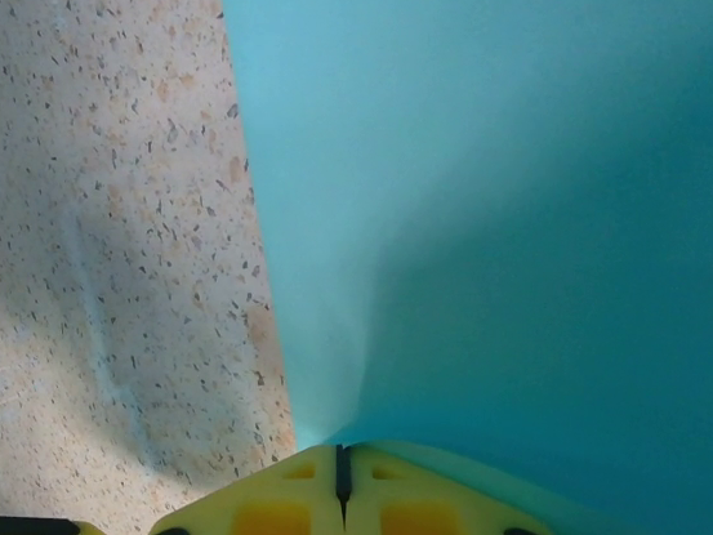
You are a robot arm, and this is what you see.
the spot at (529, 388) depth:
3 in
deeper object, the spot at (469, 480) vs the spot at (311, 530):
the spot at (469, 480)
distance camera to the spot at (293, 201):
4 in
